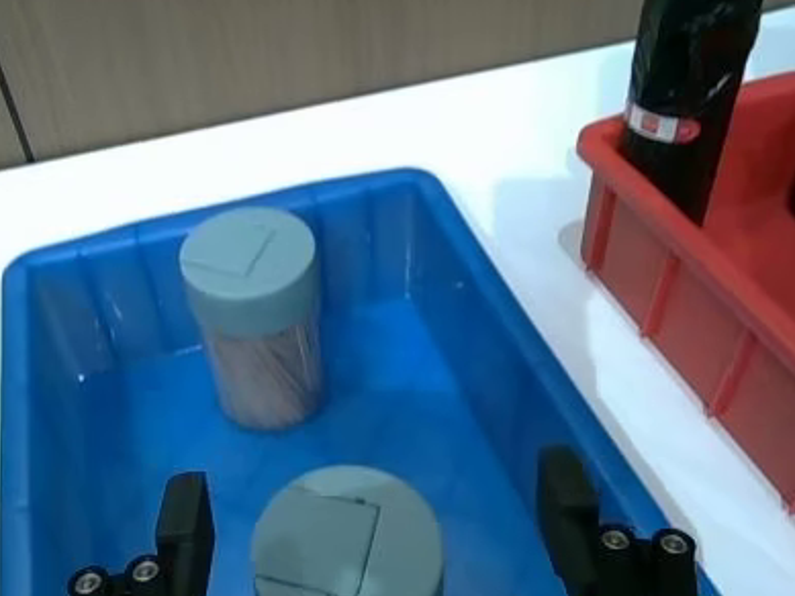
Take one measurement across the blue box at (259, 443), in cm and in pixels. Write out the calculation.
Real span ~ 17.5 cm
Edges: (2, 471), (588, 408)
Span in pixels = sqrt((588 - 2)**2 + (471 - 408)**2) = 589 px
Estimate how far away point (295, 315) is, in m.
0.283
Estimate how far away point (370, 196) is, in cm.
33.7
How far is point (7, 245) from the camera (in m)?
0.429
